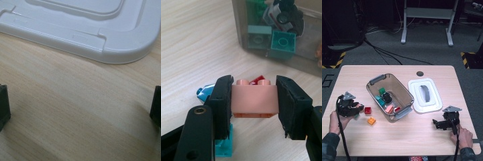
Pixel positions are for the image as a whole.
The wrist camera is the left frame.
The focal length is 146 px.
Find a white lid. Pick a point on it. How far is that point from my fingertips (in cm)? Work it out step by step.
Where the fingertips would meet: at (78, 88), depth ≈ 11.2 cm
White lid: at (76, 23), depth ≈ 12.5 cm
Forward = object depth - fingertip depth = 12.5 - 11.2 = 1.3 cm
Right of the fingertips ≈ -0.1 cm
Down from the fingertips ≈ -5.5 cm
Distance = √(forward² + right² + down²) = √(1.3² + (-0.1)² + (-5.5)²) = 5.7 cm
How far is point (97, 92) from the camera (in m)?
0.104
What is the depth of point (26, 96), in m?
0.103
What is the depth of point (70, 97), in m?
0.103
